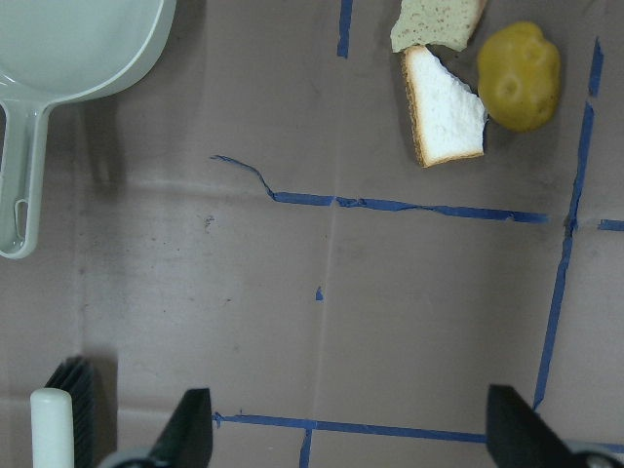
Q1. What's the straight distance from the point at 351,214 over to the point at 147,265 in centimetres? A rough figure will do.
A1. 21cm

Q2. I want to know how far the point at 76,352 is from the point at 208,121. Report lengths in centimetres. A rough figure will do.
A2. 28cm

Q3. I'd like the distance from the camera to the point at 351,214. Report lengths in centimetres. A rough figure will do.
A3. 45cm

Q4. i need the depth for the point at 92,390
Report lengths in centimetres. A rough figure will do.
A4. 48cm

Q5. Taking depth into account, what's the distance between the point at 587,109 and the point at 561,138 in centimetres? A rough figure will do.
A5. 4cm

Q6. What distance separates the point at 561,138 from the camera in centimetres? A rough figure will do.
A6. 43cm

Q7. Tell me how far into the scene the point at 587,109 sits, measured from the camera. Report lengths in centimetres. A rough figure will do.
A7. 43cm

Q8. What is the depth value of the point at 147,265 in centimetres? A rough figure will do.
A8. 46cm

